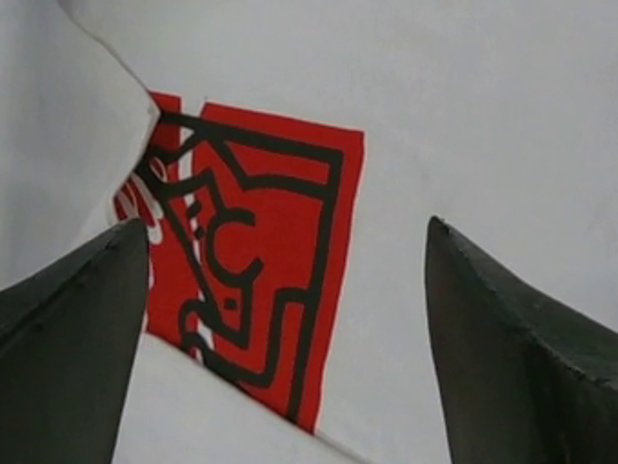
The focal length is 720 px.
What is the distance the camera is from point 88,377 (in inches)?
4.43

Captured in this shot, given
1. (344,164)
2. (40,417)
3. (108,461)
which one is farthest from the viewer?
(344,164)

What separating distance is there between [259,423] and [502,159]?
171 mm

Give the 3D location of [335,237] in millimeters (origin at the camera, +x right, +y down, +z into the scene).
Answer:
(12, 2, 319)

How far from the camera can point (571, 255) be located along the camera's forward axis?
0.255m

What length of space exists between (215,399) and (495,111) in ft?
0.650

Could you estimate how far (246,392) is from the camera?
1.166 ft

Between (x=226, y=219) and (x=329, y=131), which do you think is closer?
(x=329, y=131)

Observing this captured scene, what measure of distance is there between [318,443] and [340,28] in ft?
0.605

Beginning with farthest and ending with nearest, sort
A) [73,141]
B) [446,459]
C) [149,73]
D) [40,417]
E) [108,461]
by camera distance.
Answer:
[73,141] → [149,73] → [446,459] → [108,461] → [40,417]

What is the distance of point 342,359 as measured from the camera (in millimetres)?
318

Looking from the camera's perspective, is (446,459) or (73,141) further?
(73,141)

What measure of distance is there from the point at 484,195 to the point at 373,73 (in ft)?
0.239

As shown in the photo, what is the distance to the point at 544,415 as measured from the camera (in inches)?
2.87

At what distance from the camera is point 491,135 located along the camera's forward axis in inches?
10.72

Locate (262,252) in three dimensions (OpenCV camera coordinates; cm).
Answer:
(-2.2, 0.9, 34.5)

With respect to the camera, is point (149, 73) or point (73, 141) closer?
point (149, 73)

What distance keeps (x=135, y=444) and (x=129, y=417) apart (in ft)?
0.048

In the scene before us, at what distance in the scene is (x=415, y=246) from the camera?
294mm

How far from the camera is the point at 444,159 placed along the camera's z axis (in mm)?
285

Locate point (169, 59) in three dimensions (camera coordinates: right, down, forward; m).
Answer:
(-0.076, -0.095, 0.385)

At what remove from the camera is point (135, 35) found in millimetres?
403

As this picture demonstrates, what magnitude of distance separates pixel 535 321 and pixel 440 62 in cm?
20.9
